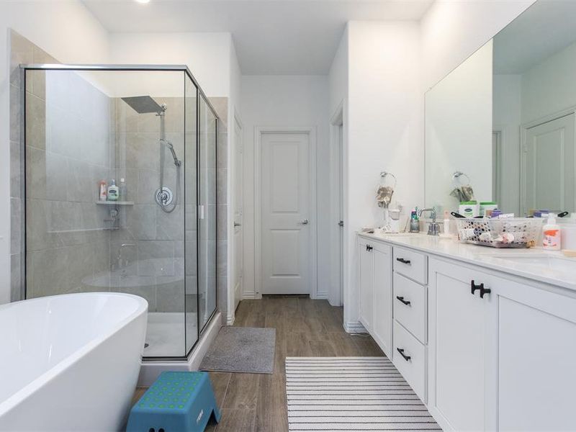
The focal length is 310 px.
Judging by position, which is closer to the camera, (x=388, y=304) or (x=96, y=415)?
(x=96, y=415)

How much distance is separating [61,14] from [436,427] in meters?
3.43

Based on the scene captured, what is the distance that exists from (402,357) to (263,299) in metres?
2.19

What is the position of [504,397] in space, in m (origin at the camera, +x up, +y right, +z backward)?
(-0.54, 0.64, -0.95)

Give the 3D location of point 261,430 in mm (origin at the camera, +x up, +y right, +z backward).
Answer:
(-1026, -128, -1487)

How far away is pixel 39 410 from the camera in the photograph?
0.79m

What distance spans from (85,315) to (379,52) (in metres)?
2.87

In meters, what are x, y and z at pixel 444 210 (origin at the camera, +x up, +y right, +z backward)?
(0.04, 1.16, -2.35)

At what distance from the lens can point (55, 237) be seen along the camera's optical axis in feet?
6.45

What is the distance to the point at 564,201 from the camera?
4.66 feet

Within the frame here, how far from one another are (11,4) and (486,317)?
106 inches

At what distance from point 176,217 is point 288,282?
80.4 inches

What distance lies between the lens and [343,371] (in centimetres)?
204

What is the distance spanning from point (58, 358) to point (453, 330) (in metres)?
1.78

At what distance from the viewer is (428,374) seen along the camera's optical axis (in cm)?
143

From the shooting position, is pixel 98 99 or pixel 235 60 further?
pixel 235 60

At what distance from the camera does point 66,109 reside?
203cm

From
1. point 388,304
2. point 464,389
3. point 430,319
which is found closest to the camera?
point 464,389

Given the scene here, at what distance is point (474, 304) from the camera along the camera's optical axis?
1.10 metres

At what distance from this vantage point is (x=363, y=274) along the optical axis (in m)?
2.50

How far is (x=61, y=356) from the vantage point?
146 centimetres

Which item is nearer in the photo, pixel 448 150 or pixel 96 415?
pixel 96 415

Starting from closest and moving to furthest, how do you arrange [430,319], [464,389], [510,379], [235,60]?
[510,379] → [464,389] → [430,319] → [235,60]
